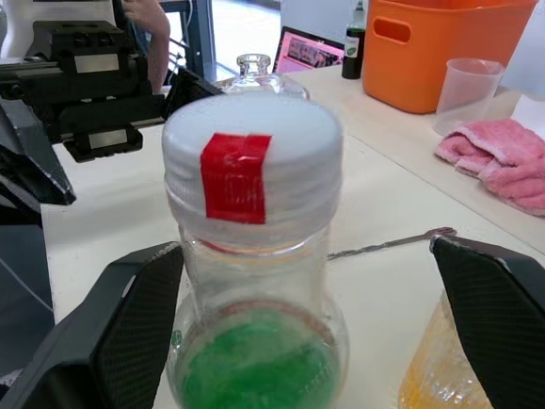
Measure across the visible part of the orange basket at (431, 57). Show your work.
Physical size ~ 23.9 cm
Edge pixels: (364, 57), (511, 57)
Apparent size = 511 - 364 = 147 px
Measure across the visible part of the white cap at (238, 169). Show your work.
Physical size ~ 3.3 cm
Edge pixels: (166, 169), (341, 169)
Apparent size = 341 - 166 = 175 px
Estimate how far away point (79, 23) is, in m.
0.167
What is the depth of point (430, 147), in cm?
48.9
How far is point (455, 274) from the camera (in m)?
0.089
